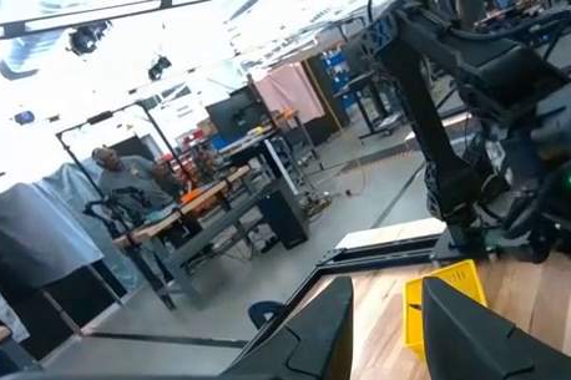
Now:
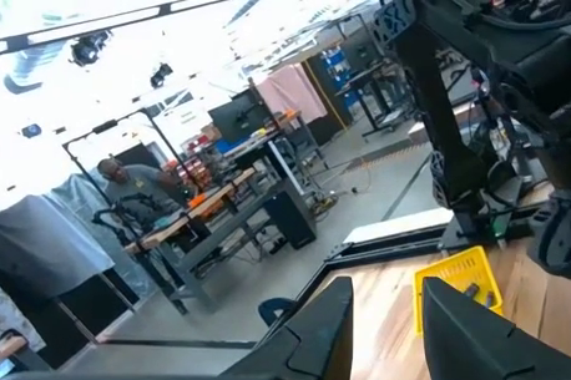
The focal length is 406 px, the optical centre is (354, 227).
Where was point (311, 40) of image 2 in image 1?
[311, 40]
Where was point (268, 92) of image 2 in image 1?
[266, 90]
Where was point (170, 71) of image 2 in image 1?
[168, 64]
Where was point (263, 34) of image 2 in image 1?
[264, 31]
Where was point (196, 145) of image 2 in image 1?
[191, 139]
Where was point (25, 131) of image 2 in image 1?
[18, 117]
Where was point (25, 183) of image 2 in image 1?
[15, 171]
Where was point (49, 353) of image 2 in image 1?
[32, 344]
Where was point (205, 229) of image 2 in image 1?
[197, 225]
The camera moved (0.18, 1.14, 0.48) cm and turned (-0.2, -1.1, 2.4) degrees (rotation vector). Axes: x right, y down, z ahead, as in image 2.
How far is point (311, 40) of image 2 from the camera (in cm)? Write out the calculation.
In image 1: (311, 40)
Lens distortion: small
Corrected for the turn = (311, 40) rotated by (0.2, 1.1, -2.4) degrees = (311, 40)
Parallax in x = 311 - 311 = 0 px, too small to triangulate
Estimated depth ≈ 521.3 cm
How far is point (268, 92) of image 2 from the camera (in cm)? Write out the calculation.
In image 1: (266, 90)
Lens distortion: small
Corrected for the turn = (266, 90) rotated by (0.2, 1.1, -2.4) degrees = (268, 93)
Parallax in y = 93 - 92 = 1 px, too small to triangulate
Estimated depth ≈ 481.8 cm
